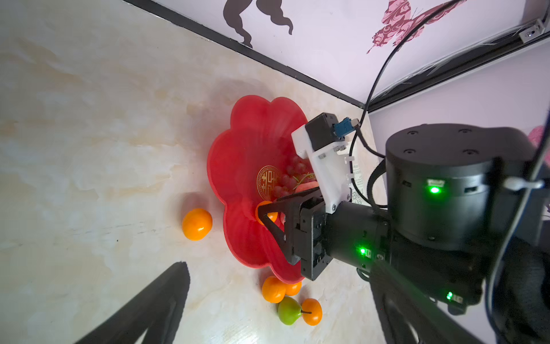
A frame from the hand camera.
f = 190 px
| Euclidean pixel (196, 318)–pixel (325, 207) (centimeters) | 18 |
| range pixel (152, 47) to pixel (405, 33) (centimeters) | 54 |
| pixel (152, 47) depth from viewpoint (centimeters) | 24 |
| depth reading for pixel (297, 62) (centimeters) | 46 |
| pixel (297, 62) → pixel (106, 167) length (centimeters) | 42 |
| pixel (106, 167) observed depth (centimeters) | 19 |
